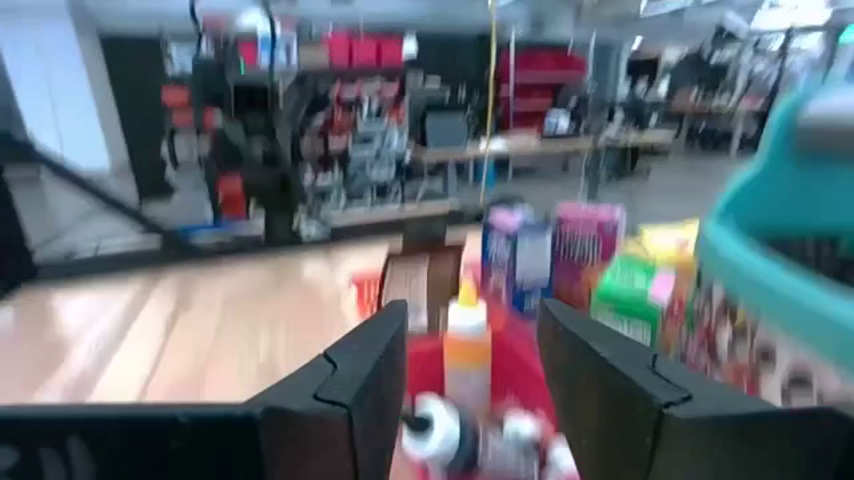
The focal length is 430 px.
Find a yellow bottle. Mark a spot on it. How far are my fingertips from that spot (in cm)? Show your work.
Where the fingertips would meet: pixel (470, 315), depth ≈ 10.9 cm
Yellow bottle: pixel (467, 338), depth ≈ 29.5 cm
Forward = object depth - fingertip depth = 29.5 - 10.9 = 18.6 cm
Right of the fingertips ≈ 1.6 cm
Down from the fingertips ≈ 4.7 cm
Total distance = √(forward² + right² + down²) = √(18.6² + 1.6² + 4.7²) = 19.3 cm
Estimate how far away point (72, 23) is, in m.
3.572
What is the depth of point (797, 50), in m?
4.022
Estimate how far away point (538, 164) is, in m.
4.942
